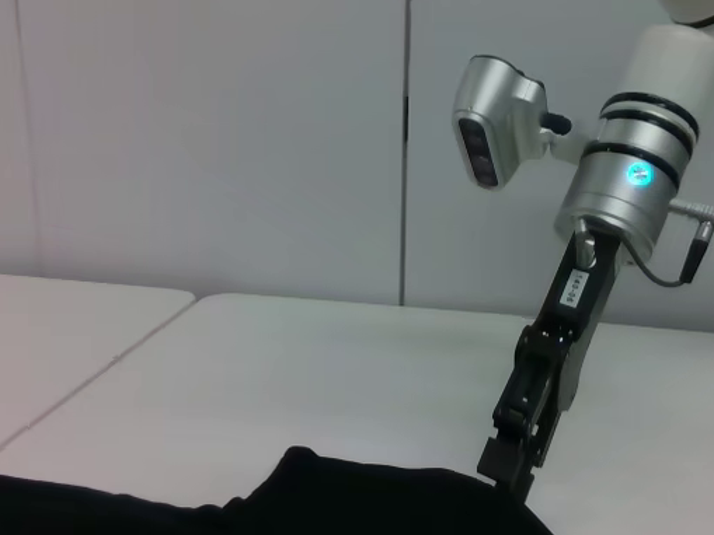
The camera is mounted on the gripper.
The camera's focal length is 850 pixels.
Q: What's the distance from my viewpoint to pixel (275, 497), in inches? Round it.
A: 19 inches or so.
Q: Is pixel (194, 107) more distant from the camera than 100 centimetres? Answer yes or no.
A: No
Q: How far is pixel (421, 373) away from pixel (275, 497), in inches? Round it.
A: About 9 inches apart.
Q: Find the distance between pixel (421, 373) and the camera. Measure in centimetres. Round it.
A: The depth is 68 centimetres.
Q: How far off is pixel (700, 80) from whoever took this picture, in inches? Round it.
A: Somewhere near 20 inches.
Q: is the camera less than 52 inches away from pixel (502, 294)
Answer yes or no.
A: Yes
